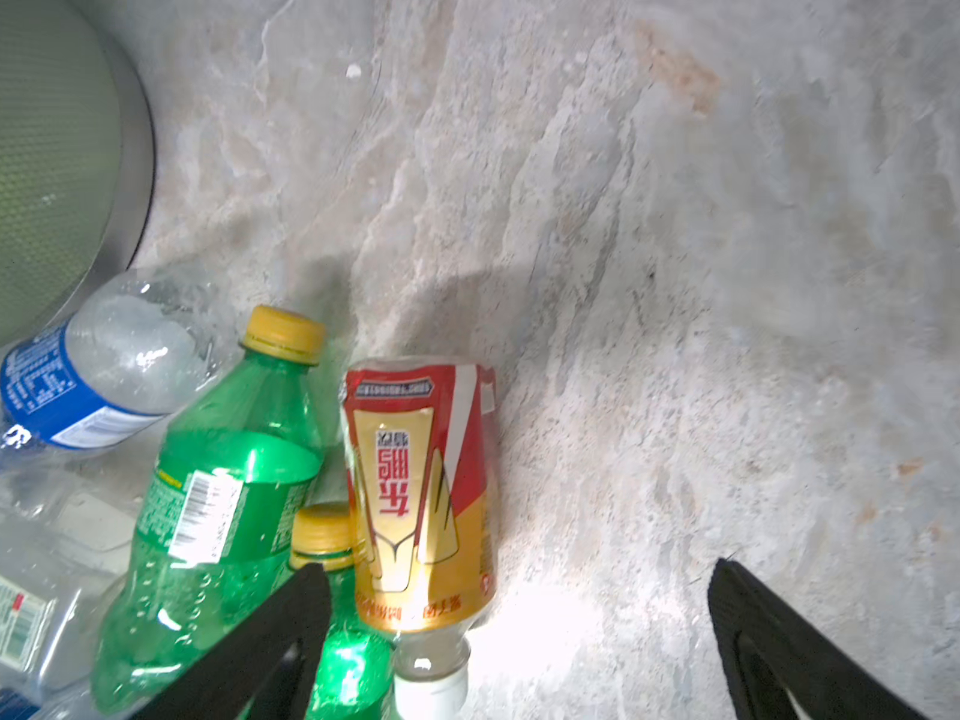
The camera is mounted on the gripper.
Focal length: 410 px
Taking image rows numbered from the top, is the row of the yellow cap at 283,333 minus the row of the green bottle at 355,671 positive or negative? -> negative
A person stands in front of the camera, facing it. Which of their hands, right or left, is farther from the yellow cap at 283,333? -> left
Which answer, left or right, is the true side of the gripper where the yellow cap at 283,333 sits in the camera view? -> left
